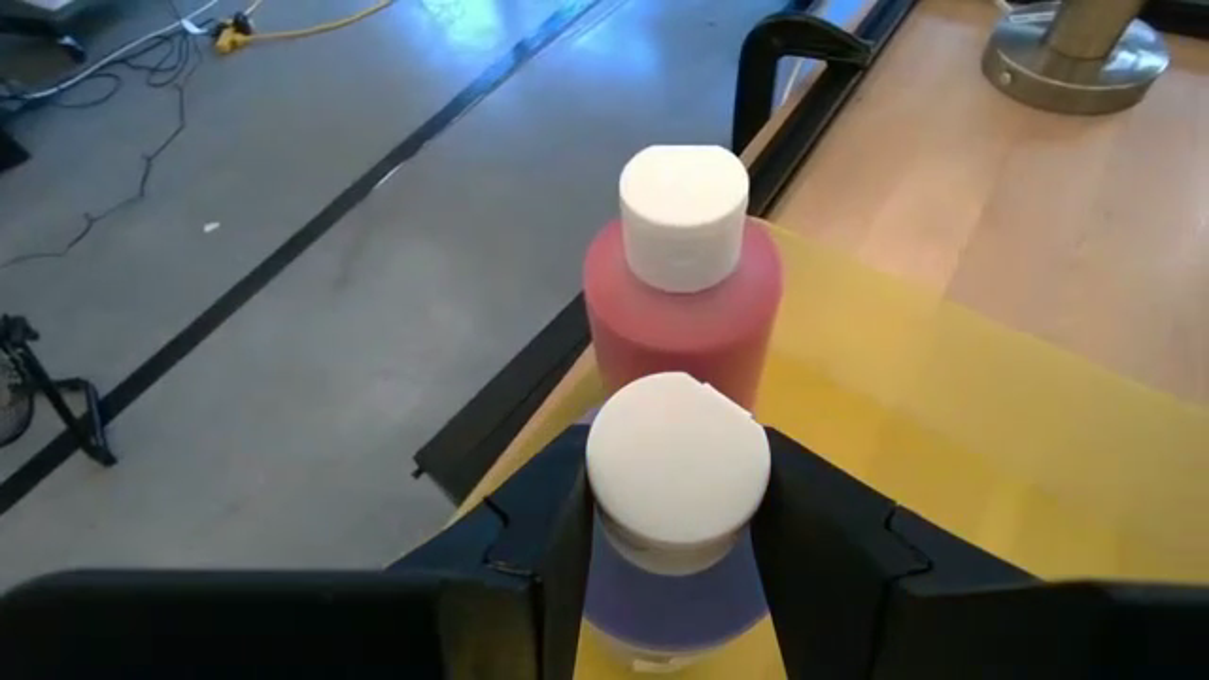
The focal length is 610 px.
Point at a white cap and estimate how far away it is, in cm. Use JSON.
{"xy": [686, 182], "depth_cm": 12.7}
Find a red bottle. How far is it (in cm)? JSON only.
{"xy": [682, 267], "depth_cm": 12.9}
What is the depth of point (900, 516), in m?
0.07
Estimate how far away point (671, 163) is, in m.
0.13
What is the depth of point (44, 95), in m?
2.04
